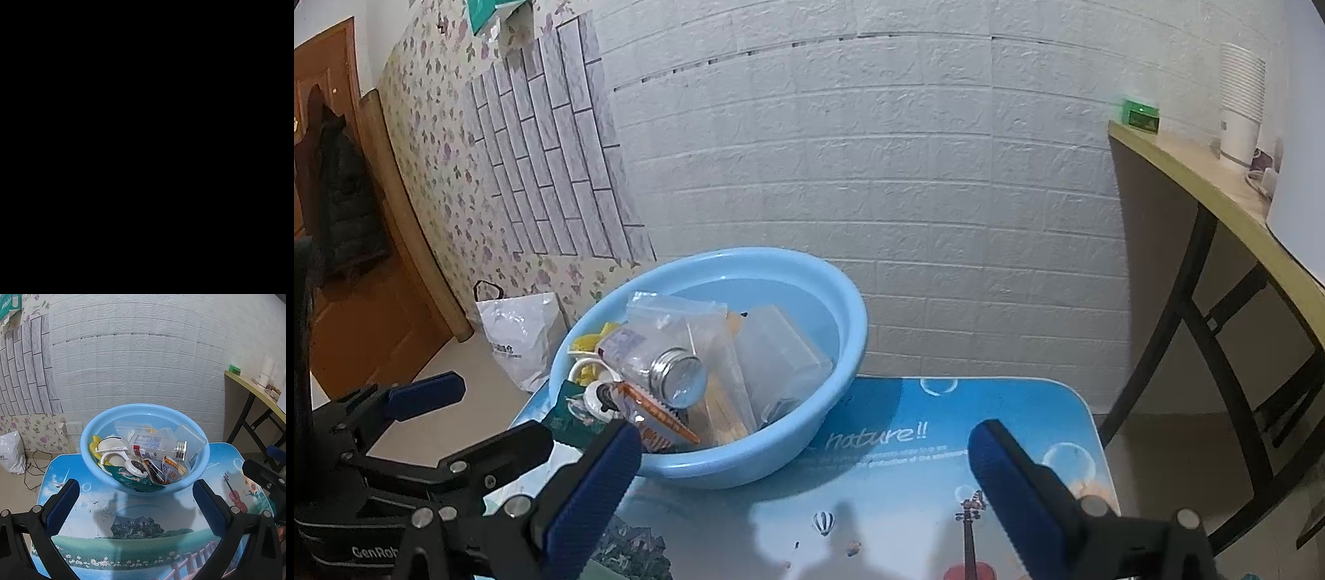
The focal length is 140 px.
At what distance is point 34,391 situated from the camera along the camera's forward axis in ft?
1.813

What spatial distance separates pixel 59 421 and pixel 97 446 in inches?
25.43

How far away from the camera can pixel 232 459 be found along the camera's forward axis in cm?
34.6

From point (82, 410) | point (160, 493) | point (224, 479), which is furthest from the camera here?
point (82, 410)

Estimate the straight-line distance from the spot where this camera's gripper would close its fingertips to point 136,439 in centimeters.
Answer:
7.1

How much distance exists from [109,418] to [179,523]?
28.0 centimetres

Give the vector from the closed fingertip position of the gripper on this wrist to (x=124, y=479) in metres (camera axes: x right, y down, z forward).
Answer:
(-0.016, 0.015, 0.036)

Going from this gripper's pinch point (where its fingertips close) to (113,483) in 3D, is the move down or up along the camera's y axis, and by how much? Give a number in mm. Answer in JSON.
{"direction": "down", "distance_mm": 24}

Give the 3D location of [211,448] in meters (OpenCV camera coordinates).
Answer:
(0.213, 0.034, 0.380)

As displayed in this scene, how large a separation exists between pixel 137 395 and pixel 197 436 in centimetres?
48.4

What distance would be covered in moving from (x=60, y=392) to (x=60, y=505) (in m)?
0.704

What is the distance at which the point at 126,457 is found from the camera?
21.0 centimetres

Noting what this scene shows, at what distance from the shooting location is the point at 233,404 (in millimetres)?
694

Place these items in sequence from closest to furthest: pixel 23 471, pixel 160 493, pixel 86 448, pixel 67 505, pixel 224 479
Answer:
pixel 67 505
pixel 160 493
pixel 86 448
pixel 224 479
pixel 23 471

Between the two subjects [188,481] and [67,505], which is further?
[188,481]

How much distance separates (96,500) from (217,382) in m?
0.750

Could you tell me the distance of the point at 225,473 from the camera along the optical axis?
305 mm

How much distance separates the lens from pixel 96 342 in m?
0.456

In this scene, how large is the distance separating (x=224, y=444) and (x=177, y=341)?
468 millimetres

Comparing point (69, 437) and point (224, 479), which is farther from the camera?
point (69, 437)

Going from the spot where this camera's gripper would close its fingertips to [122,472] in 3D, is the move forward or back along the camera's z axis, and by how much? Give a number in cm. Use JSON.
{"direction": "forward", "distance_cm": 4.8}

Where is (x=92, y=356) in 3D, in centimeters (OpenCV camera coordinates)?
(-22.2, -36.5, 49.7)

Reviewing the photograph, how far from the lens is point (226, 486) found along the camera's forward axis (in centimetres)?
27.5

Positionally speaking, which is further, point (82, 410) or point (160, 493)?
point (82, 410)

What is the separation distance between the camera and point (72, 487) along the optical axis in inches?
3.41

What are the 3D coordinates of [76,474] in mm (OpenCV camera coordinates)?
(-153, 88, 280)

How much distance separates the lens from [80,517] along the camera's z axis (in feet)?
0.669
